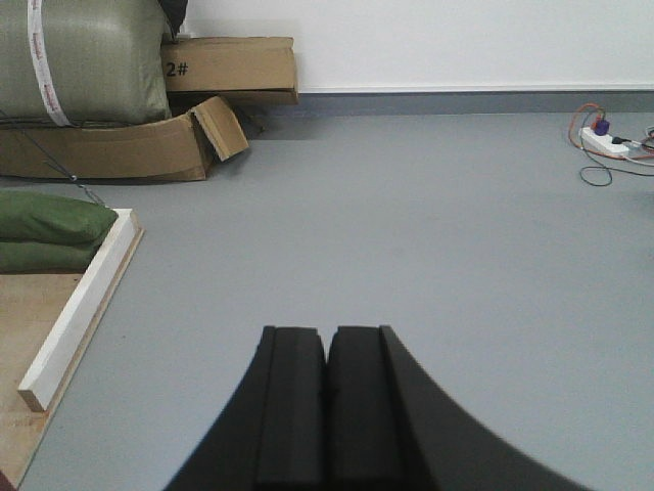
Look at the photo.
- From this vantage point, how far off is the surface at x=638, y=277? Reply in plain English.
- I'd estimate 4.8 feet.
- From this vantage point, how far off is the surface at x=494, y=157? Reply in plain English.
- I'd estimate 6.7 feet.
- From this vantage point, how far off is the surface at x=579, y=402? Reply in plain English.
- I'd estimate 3.8 feet.
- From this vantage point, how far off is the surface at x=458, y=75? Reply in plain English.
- I'd estimate 7.4 feet.
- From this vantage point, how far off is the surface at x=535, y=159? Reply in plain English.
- I'd estimate 6.6 feet.
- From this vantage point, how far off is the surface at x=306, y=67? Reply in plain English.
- I'd estimate 7.4 feet.
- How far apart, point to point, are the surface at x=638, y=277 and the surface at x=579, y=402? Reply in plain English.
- Somewhere around 1.7 feet.
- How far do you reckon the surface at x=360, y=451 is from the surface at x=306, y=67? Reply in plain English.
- Just about 7.5 feet.
